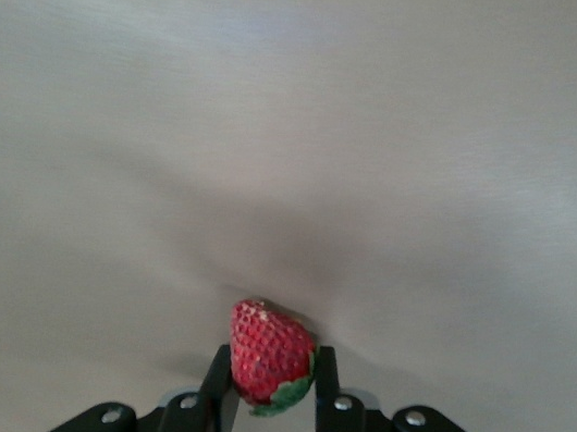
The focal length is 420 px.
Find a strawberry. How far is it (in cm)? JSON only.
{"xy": [273, 349], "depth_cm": 13.2}
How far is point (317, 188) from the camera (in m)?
0.149
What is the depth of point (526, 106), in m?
0.145
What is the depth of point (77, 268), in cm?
15.3
